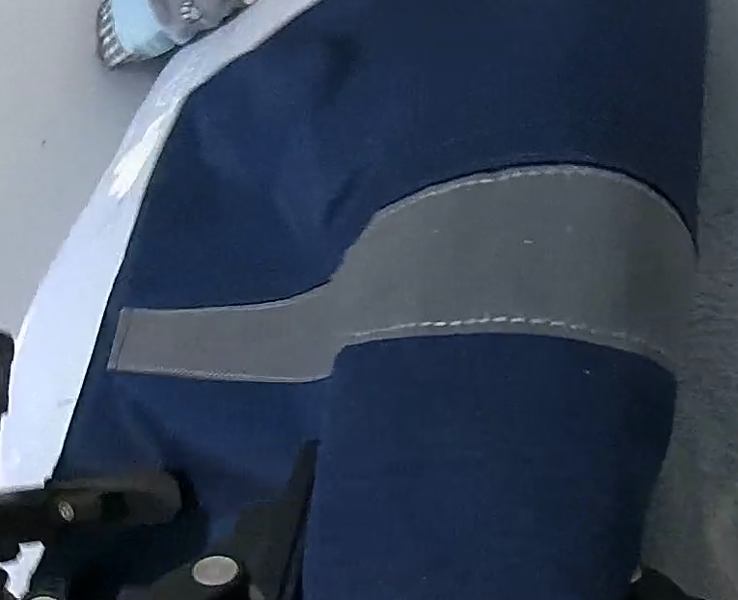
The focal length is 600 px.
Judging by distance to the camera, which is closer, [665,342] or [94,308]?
[665,342]

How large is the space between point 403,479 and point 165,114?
713 mm

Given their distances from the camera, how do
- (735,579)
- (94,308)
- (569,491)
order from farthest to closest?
(94,308)
(735,579)
(569,491)

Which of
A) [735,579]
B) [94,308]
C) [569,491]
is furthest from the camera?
[94,308]

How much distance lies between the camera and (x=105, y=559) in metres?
0.176

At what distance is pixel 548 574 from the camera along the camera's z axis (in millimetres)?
68

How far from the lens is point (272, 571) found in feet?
0.269

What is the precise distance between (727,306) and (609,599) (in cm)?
8.9

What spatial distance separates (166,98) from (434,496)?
783mm

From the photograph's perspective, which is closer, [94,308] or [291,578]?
[291,578]

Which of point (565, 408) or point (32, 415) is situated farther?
point (32, 415)

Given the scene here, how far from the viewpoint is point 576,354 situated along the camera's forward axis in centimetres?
8.2

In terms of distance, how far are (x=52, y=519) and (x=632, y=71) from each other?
203mm

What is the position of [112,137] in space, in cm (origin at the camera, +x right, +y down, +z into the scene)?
(-42.6, -26.7, 89.5)

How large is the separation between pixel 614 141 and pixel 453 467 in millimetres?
63

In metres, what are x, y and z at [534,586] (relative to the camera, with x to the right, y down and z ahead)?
(0.021, 0.037, 0.068)

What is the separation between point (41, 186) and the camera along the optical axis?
0.820m

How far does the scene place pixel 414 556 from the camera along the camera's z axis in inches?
2.97

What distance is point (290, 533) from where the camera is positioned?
8.9 centimetres

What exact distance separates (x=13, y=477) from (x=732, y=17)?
665 millimetres

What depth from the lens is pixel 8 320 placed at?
78.0cm

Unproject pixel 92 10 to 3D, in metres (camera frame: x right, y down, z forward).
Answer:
(-0.486, -0.499, 0.864)

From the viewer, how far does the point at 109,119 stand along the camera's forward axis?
893 mm
